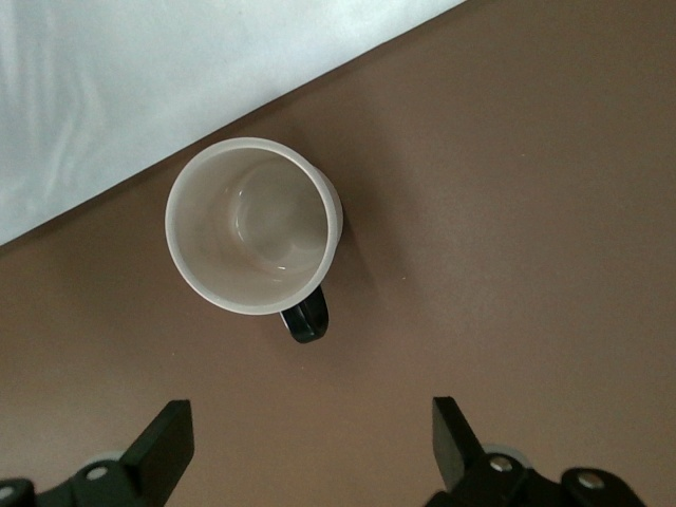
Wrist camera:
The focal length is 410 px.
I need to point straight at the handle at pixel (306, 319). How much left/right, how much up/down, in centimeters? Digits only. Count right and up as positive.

-0.8, +1.2

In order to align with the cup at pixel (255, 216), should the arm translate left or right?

left

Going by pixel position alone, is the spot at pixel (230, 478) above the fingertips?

no

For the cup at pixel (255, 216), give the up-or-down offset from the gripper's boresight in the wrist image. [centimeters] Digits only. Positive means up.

+7.2

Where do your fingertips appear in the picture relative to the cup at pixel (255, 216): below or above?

below

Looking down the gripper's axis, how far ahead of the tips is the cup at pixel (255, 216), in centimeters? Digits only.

15.0

